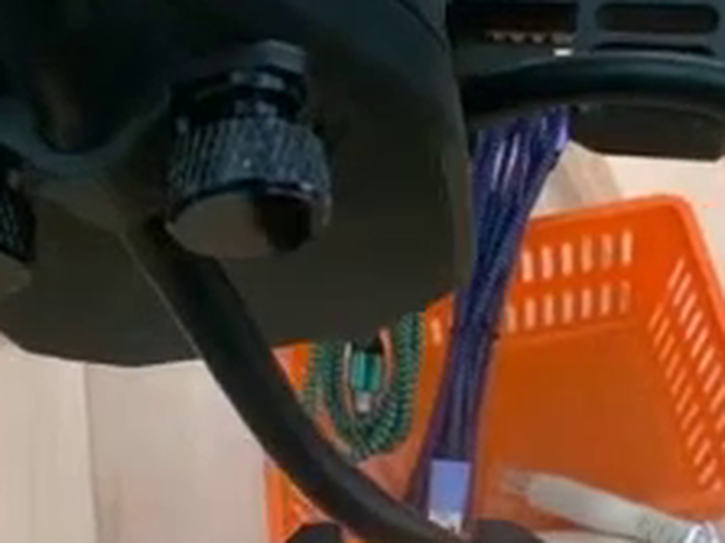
Input: how far is the spot at pixel x=82, y=180 from the spot at pixel x=47, y=469 in real life
(Unit: cm)
Output: 33.4 centimeters
Input: Which is further into the scene, the spot at pixel x=47, y=469 or the spot at pixel x=453, y=492?
Output: the spot at pixel x=47, y=469
Input: Quick one: depth of the spot at pixel x=164, y=112 (cm)?
Output: 9.2 centimeters
Input: Guess how far the spot at pixel x=34, y=115 is from the lens. (Unit: cm)
Output: 9.2 centimeters
Input: Please determine how far apart the spot at pixel x=34, y=115 and the spot at pixel x=53, y=128 are. (Unit: cm)
Output: 0.2 centimeters
Input: Estimate, in the real 3D scene, the distance from the spot at pixel x=164, y=112 to the spot at pixel x=473, y=320. (Unit: cm)
Output: 26.6 centimeters
